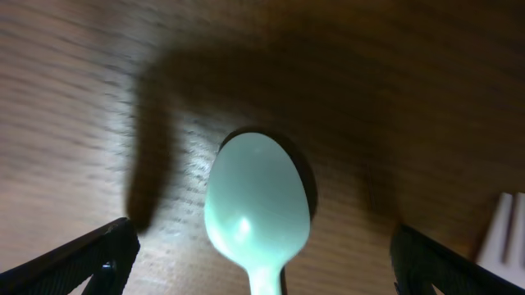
The white plastic fork at (507, 267) is the target. How far do I shift sideways and vertically to align in millimetres? Return JSON. Use signs: + is right and down.
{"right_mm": 87, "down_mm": 7}
